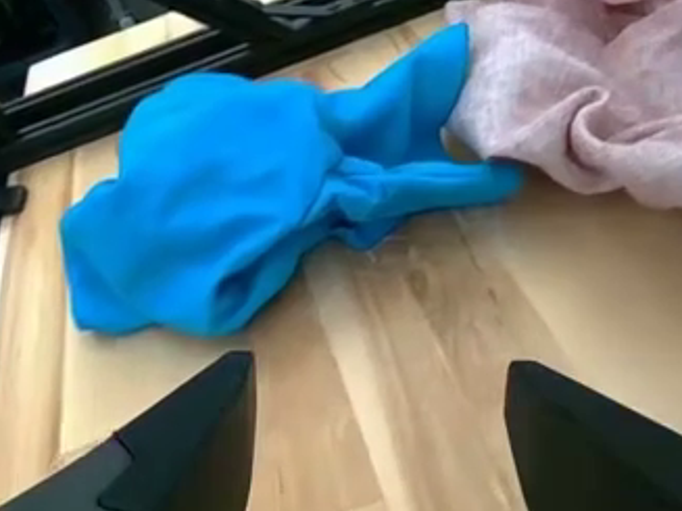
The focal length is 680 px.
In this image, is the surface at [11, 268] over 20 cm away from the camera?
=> Yes.
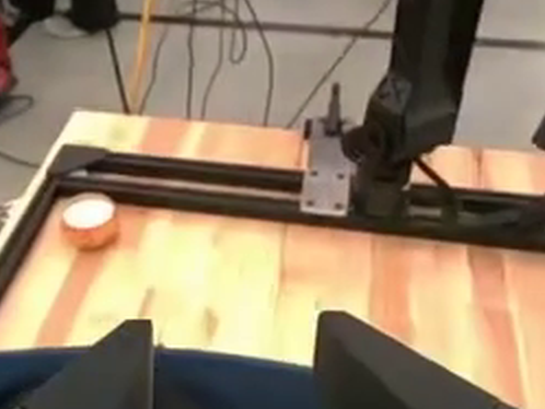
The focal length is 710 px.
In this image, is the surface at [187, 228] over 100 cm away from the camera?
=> No.
